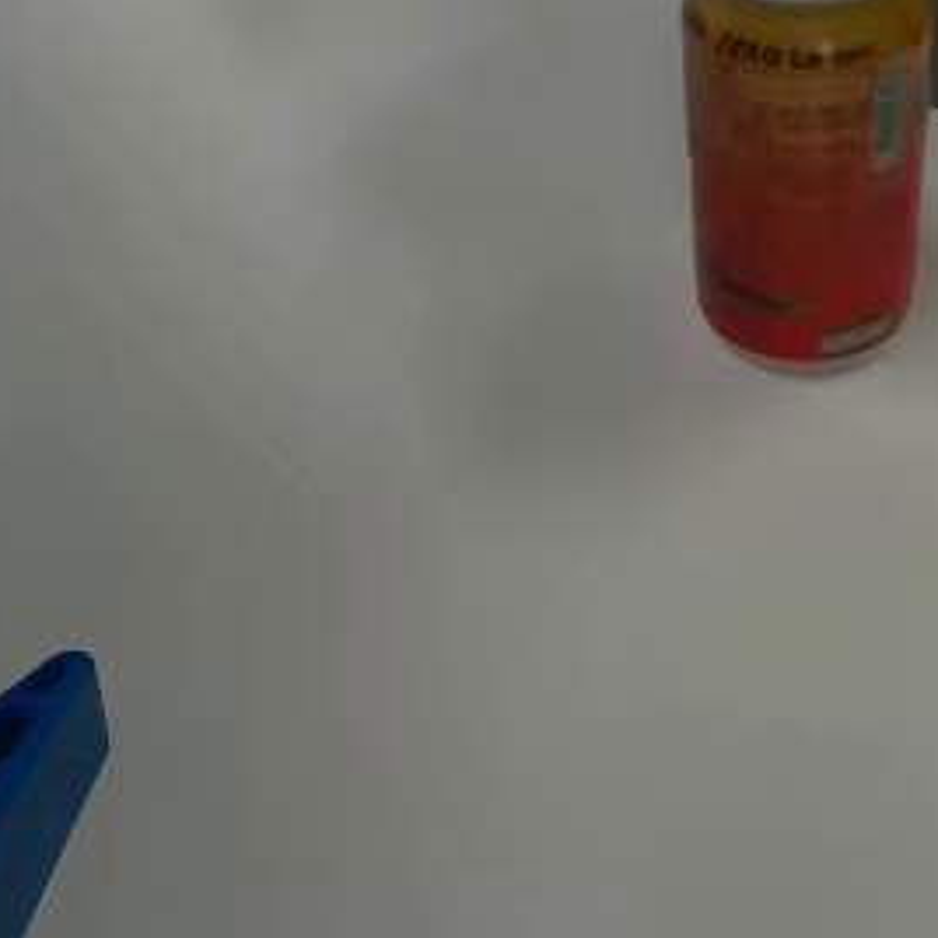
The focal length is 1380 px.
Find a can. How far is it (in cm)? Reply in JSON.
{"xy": [803, 54], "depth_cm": 33.0}
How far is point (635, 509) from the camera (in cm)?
37.6
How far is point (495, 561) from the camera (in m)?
0.36
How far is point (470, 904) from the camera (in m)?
0.29
